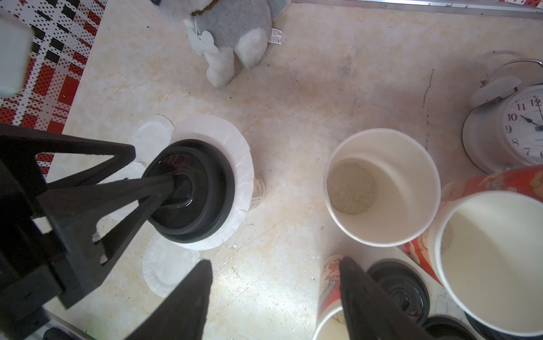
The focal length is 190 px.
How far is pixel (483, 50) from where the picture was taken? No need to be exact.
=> 31cm
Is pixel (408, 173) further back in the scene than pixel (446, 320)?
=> no
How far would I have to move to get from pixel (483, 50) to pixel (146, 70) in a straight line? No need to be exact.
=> 65cm
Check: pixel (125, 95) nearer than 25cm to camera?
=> no
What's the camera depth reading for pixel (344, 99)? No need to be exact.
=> 34cm
